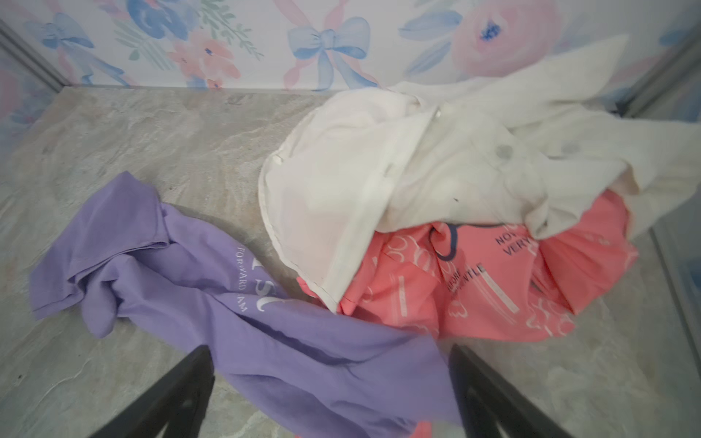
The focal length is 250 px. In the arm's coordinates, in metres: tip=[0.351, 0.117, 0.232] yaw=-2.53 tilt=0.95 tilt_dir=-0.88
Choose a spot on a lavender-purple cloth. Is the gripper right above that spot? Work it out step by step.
Lavender-purple cloth: pixel (339, 376)
Spot straight below the gripper: (350, 356)
Error right in the image ≈ -0.012 m
Error up in the image ≈ -0.017 m
Image right, in the arm's axes = (cos(yaw), sin(yaw)) = (cos(-2.53), sin(-2.53)) = (-0.819, -0.574)
Image up, in the arm's axes = (-sin(yaw), cos(yaw)) = (0.574, -0.819)
Move = error right · image right + error up · image up = -0.012 · (-0.819, -0.574) + (-0.017) · (0.574, -0.819) = (0.000, 0.021) m
Target = tip + move = (0.351, 0.117) + (0.000, 0.021) = (0.351, 0.138) m
Distance to move = √(0.000² + 0.021²) = 0.021 m
Lined up (within 0.02 m)? 0.021 ≥ 0.02, so no
